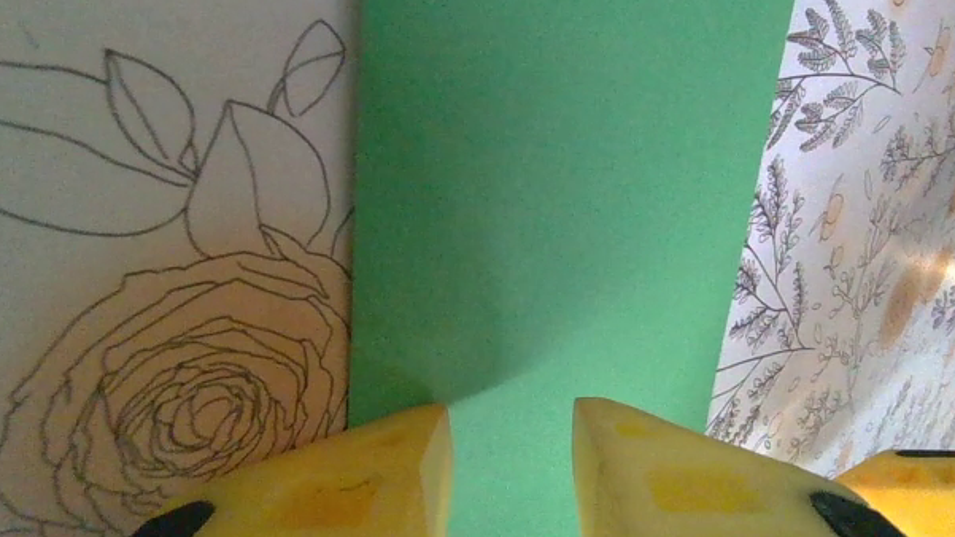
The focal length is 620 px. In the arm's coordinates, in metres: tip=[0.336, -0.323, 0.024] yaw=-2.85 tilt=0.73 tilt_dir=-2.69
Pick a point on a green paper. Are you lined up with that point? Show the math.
Green paper: at (579, 5)
Where the gripper would land if it went straight down: (484, 411)
Offset right in the picture: about 0.017 m
Offset up in the picture: about 0.061 m
Picture right, in the arm's axes = (cos(yaw), sin(yaw)) = (cos(-2.85), sin(-2.85)) = (-0.958, -0.287)
Picture up, in the arm's axes = (-sin(yaw), cos(yaw)) = (0.287, -0.958)
Move = offset right * picture right + offset up * picture up = 0.017 * (-0.958, -0.287) + 0.061 * (0.287, -0.958) = (0.001, -0.063) m
New position = tip + move = (0.336, -0.323) + (0.001, -0.063) = (0.337, -0.386) m
Distance to move = sqrt(0.001^2 + (-0.063)^2) = 0.063 m
Lined up (within 0.02 m)? 0.063 >= 0.02, so no
